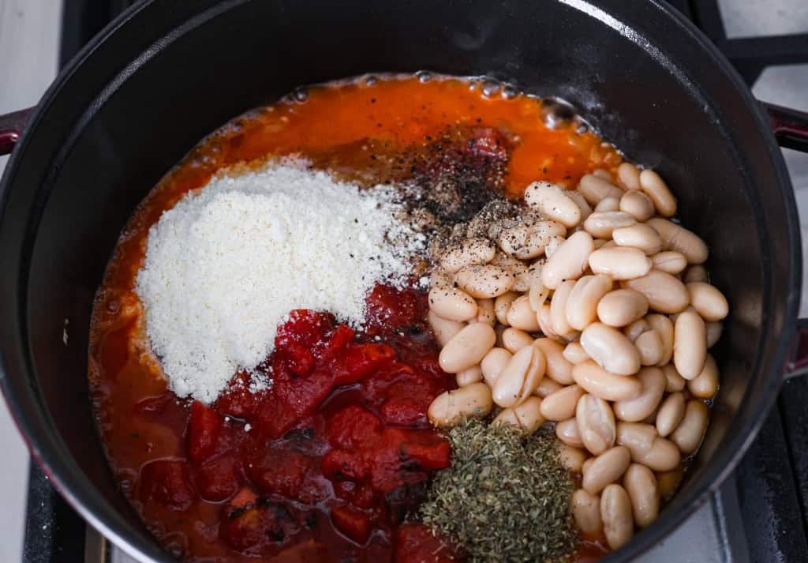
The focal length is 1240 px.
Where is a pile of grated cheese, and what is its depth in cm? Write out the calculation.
Pixel: (262, 267)
Opposite edges: (145, 325), (395, 199)
Span in pixels = √((395 - 145)² + (325 - 199)²) = 280 px
Real span ≈ 8.9 cm
Depth = focal length · real span / span in pixels = 1240 · 8.9 / 280 = 39.4 cm
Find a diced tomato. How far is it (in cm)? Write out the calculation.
Pixel: (255, 526)
Opposite edges: (219, 530), (290, 522)
Span in pixels = √((290 - 219)² + (530 - 522)²) = 71 px
Real span ≈ 2.1 cm
Depth = focal length · real span / span in pixels = 1240 · 2.1 / 71 = 36.7 cm
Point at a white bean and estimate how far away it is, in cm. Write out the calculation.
Pixel: (689, 344)
Opposite edges: (689, 309), (689, 378)
Span in pixels = 378 - 309 = 69 px
Real span ≈ 2.0 cm
Depth = focal length · real span / span in pixels = 1240 · 2.0 / 69 = 35.9 cm
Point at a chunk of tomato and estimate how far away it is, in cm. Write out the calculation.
Pixel: (203, 431)
Opposite edges: (200, 462), (206, 405)
Span in pixels = √((206 - 200)² + (462 - 405)²) = 57 px
Real span ≈ 1.7 cm
Depth = focal length · real span / span in pixels = 1240 · 1.7 / 57 = 37.0 cm
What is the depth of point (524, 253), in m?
0.39
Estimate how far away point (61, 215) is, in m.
0.38
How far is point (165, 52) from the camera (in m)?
0.40
